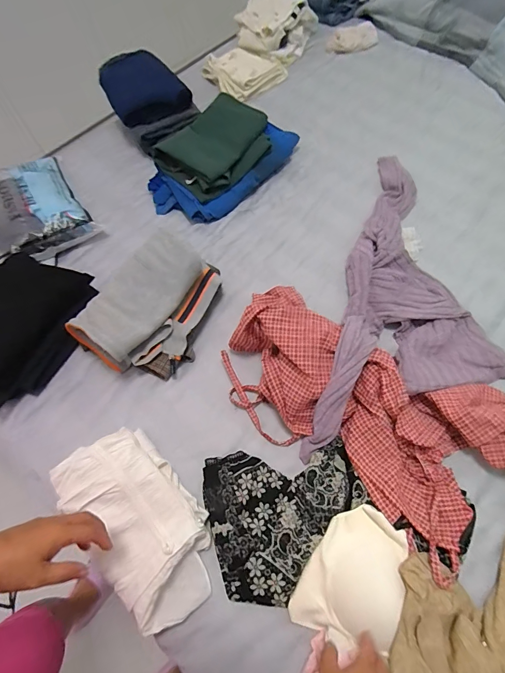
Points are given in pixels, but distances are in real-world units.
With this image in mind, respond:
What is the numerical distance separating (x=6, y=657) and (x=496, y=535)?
0.753m

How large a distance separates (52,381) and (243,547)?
49.0 centimetres

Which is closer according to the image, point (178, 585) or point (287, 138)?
point (178, 585)

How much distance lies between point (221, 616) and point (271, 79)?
4.531 ft

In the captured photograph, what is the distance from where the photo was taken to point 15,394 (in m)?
0.728

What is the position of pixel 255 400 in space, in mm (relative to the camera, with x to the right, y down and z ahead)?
(6, 125, 705)

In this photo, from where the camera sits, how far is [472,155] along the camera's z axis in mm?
961

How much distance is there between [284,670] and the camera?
20.49 inches

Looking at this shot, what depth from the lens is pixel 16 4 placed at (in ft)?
2.438

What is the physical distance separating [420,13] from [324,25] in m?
0.310

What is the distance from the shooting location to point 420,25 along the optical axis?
3.948ft

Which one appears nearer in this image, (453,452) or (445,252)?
(453,452)

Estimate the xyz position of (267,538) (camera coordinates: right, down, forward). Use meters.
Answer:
(0.024, 0.320, 0.574)

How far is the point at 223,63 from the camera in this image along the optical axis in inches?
47.72

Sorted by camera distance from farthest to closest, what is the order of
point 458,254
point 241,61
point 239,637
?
point 241,61, point 458,254, point 239,637

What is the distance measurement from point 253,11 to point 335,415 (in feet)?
4.456

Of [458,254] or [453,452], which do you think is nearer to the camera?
[453,452]

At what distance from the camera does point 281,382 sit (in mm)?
644

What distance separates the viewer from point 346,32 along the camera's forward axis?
125.9 cm

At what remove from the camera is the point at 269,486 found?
0.615 meters

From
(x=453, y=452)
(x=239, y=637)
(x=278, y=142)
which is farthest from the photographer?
(x=278, y=142)

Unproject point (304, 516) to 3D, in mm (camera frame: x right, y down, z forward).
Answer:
(83, 287, 576)

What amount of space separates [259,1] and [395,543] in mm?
1551
